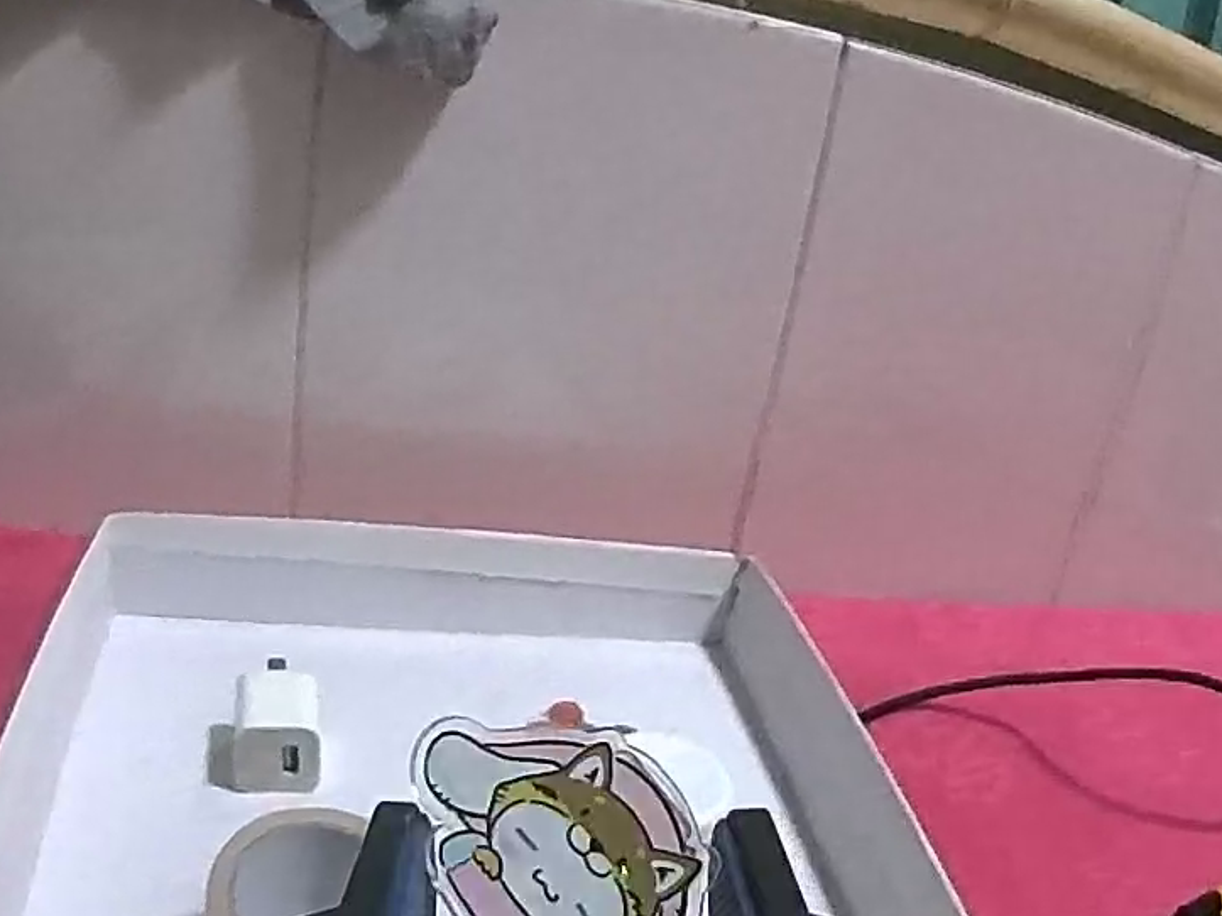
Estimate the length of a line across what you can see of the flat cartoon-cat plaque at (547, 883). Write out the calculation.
Real size ≈ 2.8 cm
Edge pixels: (443, 875), (701, 897)
Size in the image = √((701 − 443)² + (897 − 875)²) = 259 px
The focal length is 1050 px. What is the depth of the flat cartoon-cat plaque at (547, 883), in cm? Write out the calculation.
Depth = focal length × real size / size in the image = 1050 × 2.8 / 259 = 11.4 cm
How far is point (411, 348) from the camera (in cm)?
39.7
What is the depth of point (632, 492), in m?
0.445
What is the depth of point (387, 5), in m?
0.316
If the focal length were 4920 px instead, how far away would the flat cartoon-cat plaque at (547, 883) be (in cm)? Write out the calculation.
Depth = focal length × real size / size in the image = 4920 × 2.8 / 259 = 53.2 cm
